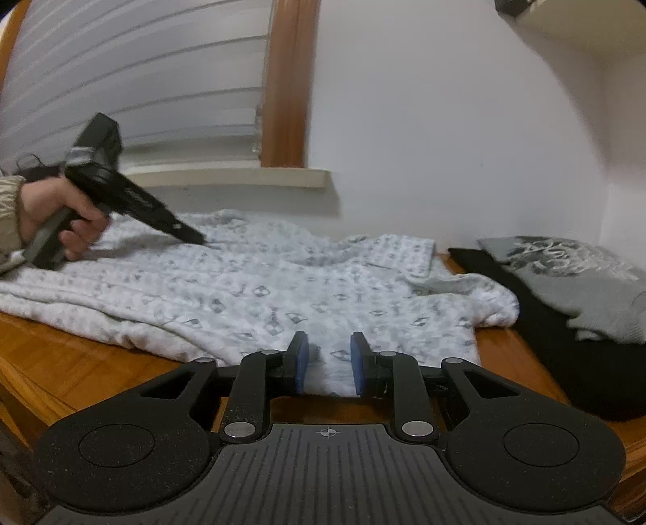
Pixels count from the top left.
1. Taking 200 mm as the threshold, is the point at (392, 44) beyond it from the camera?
Yes
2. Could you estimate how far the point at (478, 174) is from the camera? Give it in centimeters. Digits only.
42.2
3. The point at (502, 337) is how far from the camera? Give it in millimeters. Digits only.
192
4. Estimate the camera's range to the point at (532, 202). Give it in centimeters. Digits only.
41.9
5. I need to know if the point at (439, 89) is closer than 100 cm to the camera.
Yes
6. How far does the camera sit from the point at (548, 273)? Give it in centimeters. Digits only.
25.9
